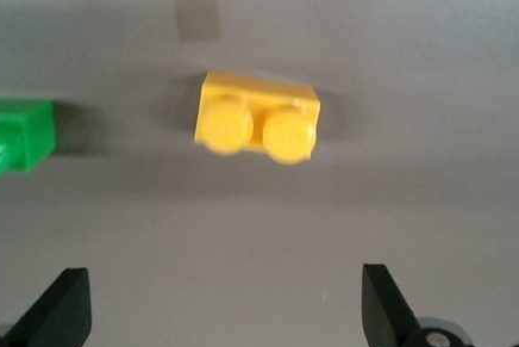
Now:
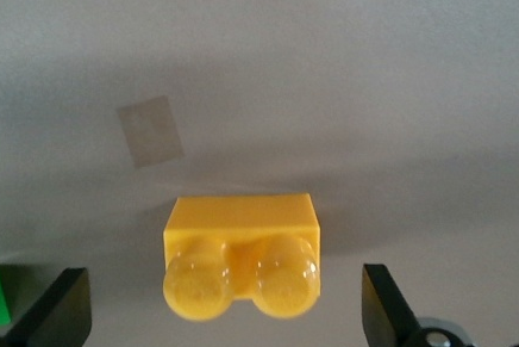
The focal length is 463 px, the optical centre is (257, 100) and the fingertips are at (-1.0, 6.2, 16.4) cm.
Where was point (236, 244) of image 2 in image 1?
[254, 105]
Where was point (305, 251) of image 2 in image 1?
[307, 116]
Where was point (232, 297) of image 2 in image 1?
[247, 141]
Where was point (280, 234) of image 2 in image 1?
[289, 102]
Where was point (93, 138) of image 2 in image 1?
[149, 11]
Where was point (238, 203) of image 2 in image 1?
[257, 81]
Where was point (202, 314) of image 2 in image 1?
[226, 145]
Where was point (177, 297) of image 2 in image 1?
[208, 130]
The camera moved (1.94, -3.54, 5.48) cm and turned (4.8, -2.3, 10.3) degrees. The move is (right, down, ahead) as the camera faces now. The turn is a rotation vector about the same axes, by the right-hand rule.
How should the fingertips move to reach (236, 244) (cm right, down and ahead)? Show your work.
In image 1: (254, 105)
Lens distortion: small
Without the rotation = (254, 105) rotated by (-4.8, 2.3, -10.3) degrees = (277, 143)
Parallax in y = 143 - 244 = -101 px
Pixels from centre = 143 - 100 = 43 px
Depth = (focal length * move down - pixels from centre * move ahead) / parallax = (463 * (-3.54) - 43 * 5.48) / (-101) = (-1639.02 - 235.64) / (-101) = -1874.66 / (-101) = 18.6 cm
Right of the camera = (x - centre x) * depth / focal length = (236 - 257) * 18.6 / 463 = -0.8 cm
Down from the camera = (y - centre y) * depth / focal length = (244 - 100) * 18.6 / 463 = 5.8 cm
From the fingertips = (right, down, depth) - fingertips = (-0.8, 5.8, 18.6) - (-1.0, 6.2, 16.4) = (0.2, -0.4, 2.2) cm
Is that point where the fingertips would close? no
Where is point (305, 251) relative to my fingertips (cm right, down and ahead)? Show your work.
In image 1: (307, 116)
Lens distortion: small
Without the rotation = (307, 116) rotated by (-4.8, 2.3, -10.3) degrees = (332, 144)
Parallax in y = 144 - 251 = -107 px
Pixels from centre = 144 - 100 = 44 px
Depth = (focal length * move down - pixels from centre * move ahead) / parallax = (463 * (-3.54) - 44 * 5.48) / (-107) = (-1639.02 - 241.12) / (-107) = -1880.14 / (-107) = 17.6 cm
Right of the camera = (x - centre x) * depth / focal length = (305 - 257) * 17.6 / 463 = 1.8 cm
Down from the camera = (y - centre y) * depth / focal length = (251 - 100) * 17.6 / 463 = 5.7 cm
From the fingertips = (right, down, depth) - fingertips = (1.8, 5.7, 17.6) - (-1.0, 6.2, 16.4) = (2.8, -0.5, 1.2) cm
Is that point where the fingertips would close? maybe
